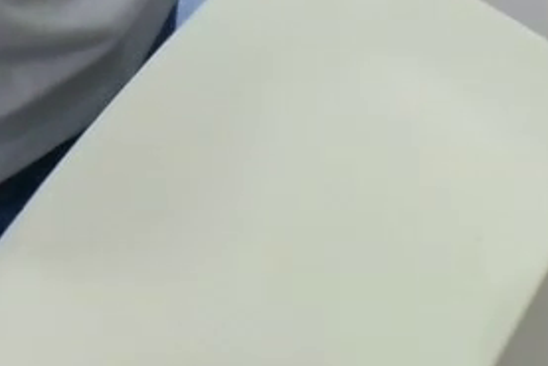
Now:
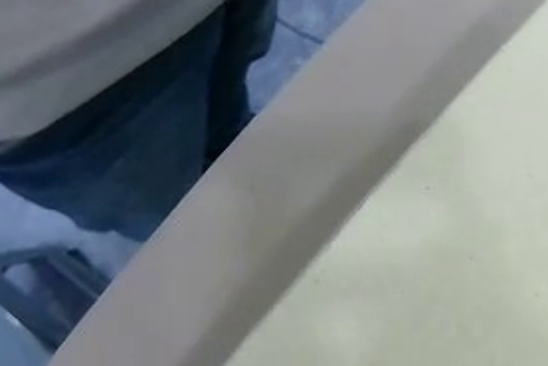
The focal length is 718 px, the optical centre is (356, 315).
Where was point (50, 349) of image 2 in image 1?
out of view
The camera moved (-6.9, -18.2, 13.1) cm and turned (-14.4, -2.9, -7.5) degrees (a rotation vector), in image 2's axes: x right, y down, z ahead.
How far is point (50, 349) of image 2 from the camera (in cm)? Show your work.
Match in image 1: out of view, so can't triangulate
Depth ≈ 75.9 cm
